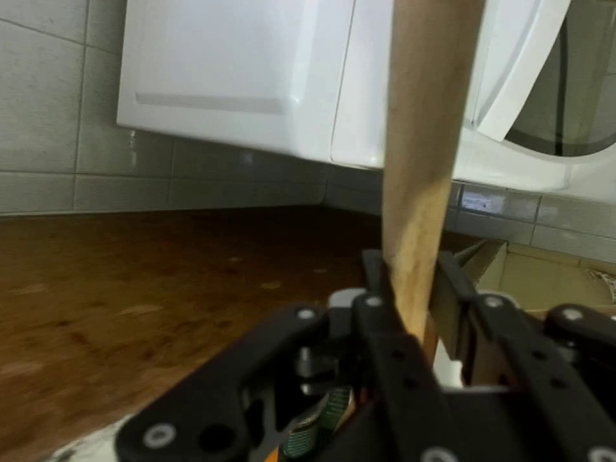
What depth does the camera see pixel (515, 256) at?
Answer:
Depth: 65.4 cm.
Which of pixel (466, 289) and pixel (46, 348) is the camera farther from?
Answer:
Probably pixel (46, 348).
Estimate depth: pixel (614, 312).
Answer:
Pixel (614, 312) sits about 33.7 cm away.
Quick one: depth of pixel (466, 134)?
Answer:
I'd estimate 24.8 cm.
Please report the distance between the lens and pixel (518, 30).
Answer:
24.4 cm, roughly.
